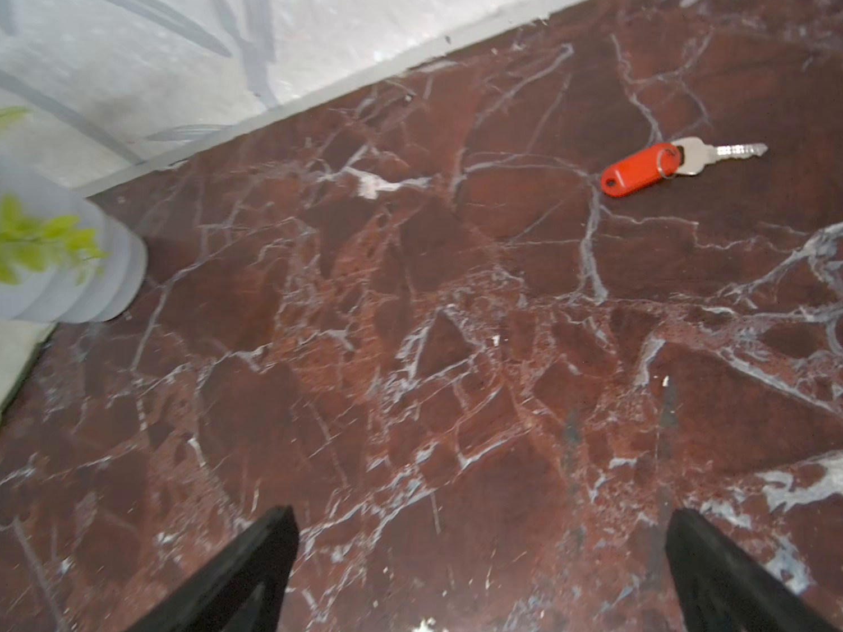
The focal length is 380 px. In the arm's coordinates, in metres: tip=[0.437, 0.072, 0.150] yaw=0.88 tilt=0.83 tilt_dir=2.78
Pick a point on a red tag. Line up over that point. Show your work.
Red tag: at (642, 167)
Going straight down, the gripper lands at: (551, 474)
Error right in the image ≈ 0.070 m
Error up in the image ≈ 0.174 m
Image right, in the arm's axes = (cos(yaw), sin(yaw)) = (cos(0.88), sin(0.88)) = (0.637, 0.771)
Image up, in the arm's axes = (-sin(yaw), cos(yaw)) = (-0.771, 0.637)
Move = error right × image right + error up × image up = 0.070 × (0.637, 0.771) + 0.174 × (-0.771, 0.637) = (-0.090, 0.165) m
New position = tip + move = (0.437, 0.072) + (-0.090, 0.165) = (0.347, 0.237) m
Length of the move = √((-0.090)² + 0.165²) = 0.188 m
Lined up before the move (within 0.02 m)? 0.188 ≥ 0.02, so no
